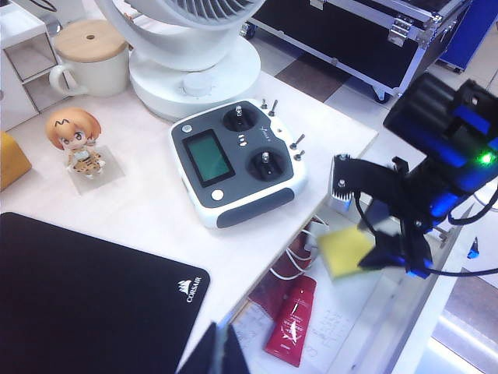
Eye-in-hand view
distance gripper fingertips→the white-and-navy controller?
Approximately 14.1 inches.
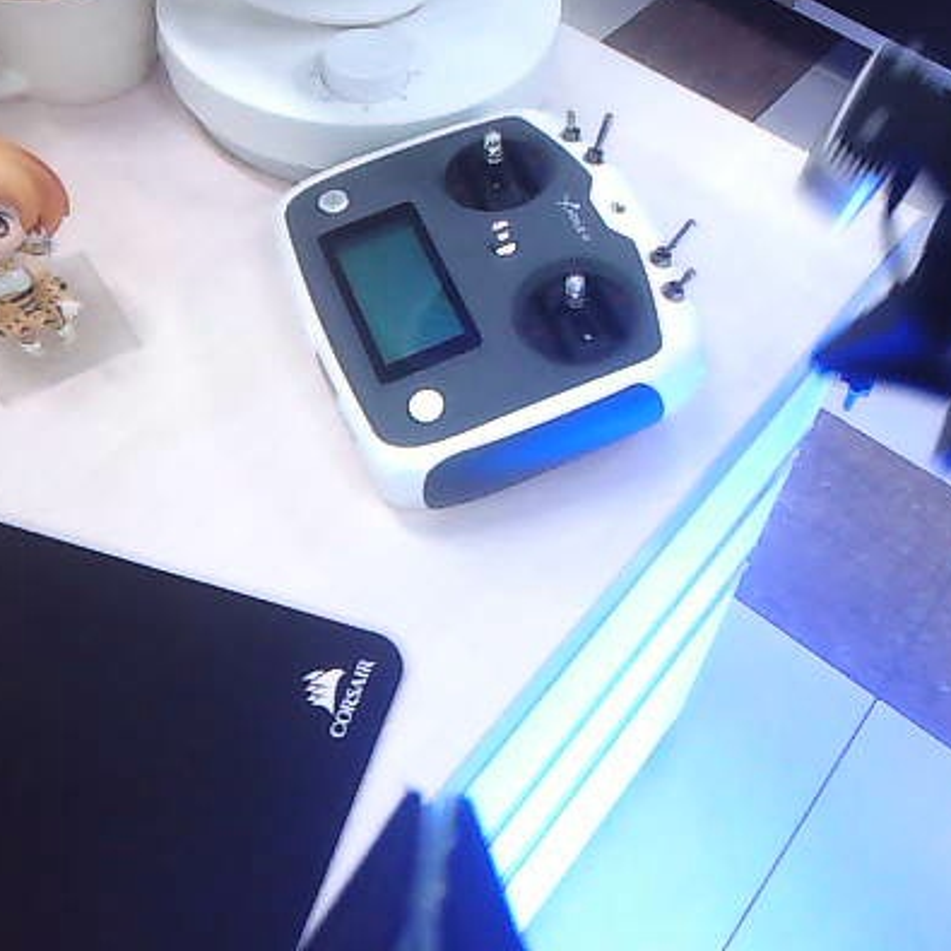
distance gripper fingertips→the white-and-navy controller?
Approximately 13.8 inches.
